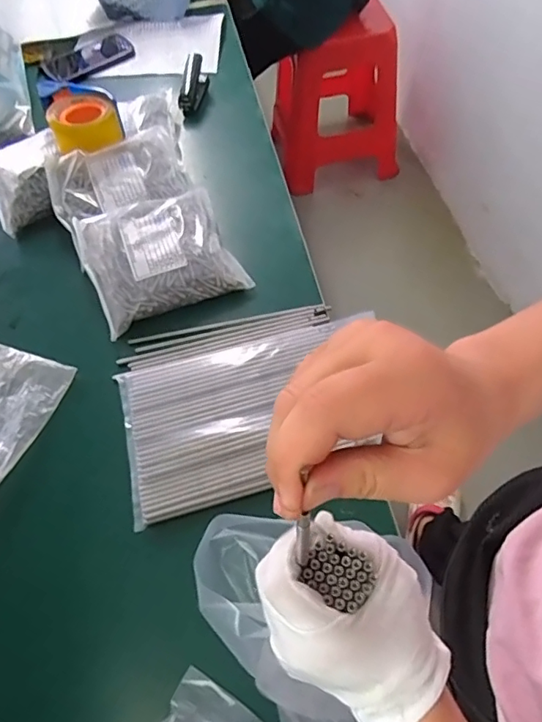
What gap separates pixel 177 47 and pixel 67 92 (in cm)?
30.6

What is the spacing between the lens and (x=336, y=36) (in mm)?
1482

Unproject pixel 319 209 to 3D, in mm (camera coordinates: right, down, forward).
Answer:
(163, -507, 1779)

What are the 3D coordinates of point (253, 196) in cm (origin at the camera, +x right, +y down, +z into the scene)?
(-2.6, -24.1, 77.8)

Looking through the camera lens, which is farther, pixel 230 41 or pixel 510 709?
pixel 230 41

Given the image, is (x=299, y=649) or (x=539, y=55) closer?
(x=299, y=649)

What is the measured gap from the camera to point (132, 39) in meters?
0.985

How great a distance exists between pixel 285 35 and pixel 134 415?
1277 mm

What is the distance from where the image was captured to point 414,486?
19.7 centimetres

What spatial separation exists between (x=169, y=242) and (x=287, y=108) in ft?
3.624

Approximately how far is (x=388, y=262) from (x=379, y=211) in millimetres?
174

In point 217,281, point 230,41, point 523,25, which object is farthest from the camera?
point 523,25

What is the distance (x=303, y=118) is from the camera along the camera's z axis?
5.265ft

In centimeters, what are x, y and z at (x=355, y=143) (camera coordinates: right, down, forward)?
(26.0, -66.8, 163.4)

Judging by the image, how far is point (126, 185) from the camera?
741 millimetres

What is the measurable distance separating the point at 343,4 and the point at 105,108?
0.923 meters

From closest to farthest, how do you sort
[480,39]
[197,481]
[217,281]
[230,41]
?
[197,481] < [217,281] < [230,41] < [480,39]

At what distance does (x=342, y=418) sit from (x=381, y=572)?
0.145 m

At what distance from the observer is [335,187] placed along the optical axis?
175.4 centimetres

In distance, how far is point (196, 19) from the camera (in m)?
1.008

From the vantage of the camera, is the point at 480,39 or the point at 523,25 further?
the point at 480,39

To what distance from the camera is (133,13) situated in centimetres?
100.9

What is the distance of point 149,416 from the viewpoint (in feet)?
1.958
